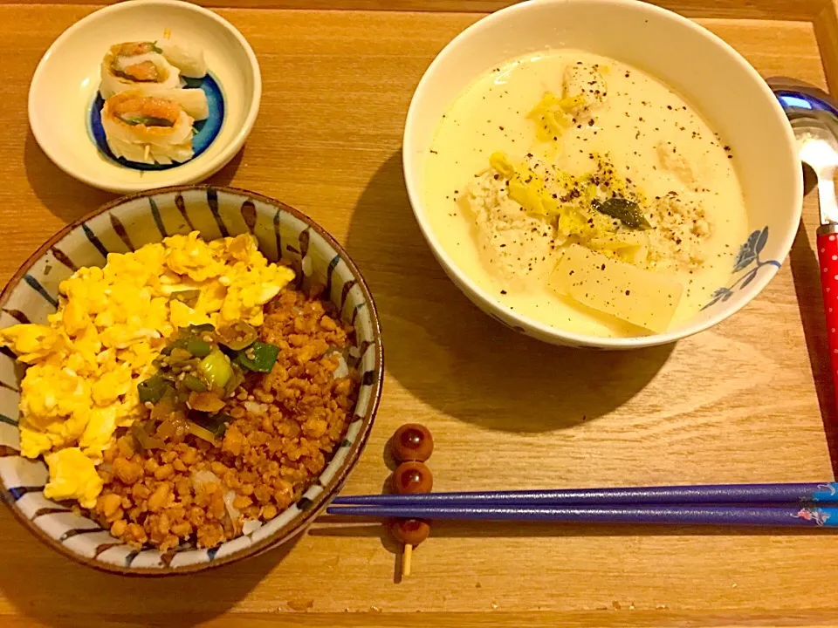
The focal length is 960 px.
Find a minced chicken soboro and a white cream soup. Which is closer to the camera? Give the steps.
Minced chicken soboro: pixel (247, 446), depth: about 33.1 cm
White cream soup: pixel (585, 194), depth: about 37.0 cm
Comparison: 33.1 < 37.0
Closer: minced chicken soboro
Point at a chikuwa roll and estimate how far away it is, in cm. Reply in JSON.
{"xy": [149, 126], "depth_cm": 39.1}
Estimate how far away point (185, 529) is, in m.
0.318
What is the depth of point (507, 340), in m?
0.374
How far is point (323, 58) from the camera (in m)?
0.427
